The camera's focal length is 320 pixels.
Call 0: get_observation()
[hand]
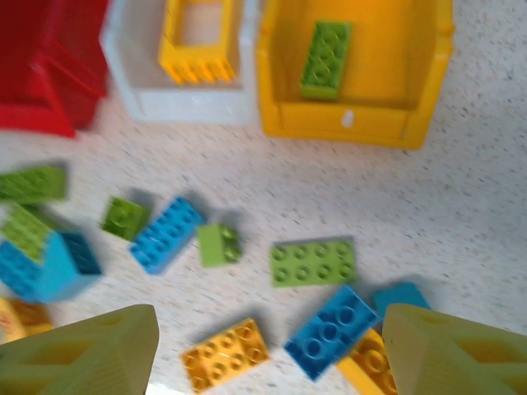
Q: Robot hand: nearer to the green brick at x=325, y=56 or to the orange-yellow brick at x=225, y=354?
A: The orange-yellow brick
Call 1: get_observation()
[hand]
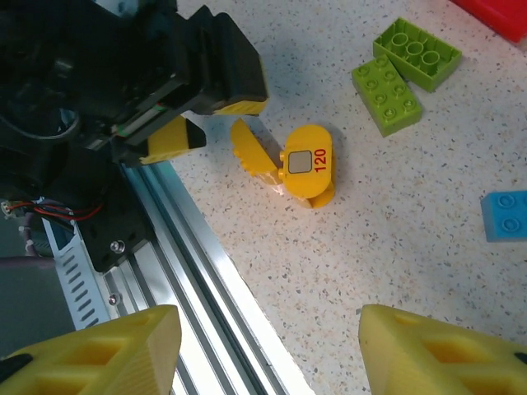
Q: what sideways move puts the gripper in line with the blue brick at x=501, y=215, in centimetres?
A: Right: 15.6 cm
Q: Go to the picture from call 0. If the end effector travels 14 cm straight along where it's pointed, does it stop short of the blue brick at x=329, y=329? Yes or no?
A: No
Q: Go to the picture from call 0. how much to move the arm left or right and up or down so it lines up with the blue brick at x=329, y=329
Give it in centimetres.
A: Right: 4.3 cm; down: 10.7 cm
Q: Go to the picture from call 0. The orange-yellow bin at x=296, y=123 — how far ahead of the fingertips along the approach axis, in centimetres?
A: 17.7 cm
